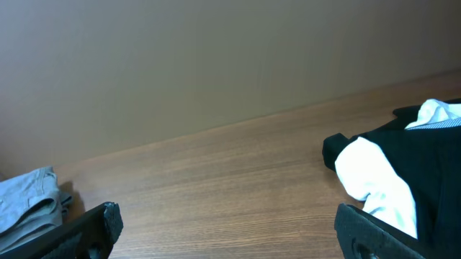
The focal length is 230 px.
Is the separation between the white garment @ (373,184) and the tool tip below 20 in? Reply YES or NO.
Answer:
YES.
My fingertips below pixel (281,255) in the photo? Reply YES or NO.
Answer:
NO.
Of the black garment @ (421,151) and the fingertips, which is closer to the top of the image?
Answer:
The black garment @ (421,151).
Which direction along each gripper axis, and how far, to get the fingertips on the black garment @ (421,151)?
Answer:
Right by 10.5 in, down by 3.6 in, forward by 8.2 in.
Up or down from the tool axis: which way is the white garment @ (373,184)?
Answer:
Down.
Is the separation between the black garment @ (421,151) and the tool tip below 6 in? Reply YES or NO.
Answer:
NO.
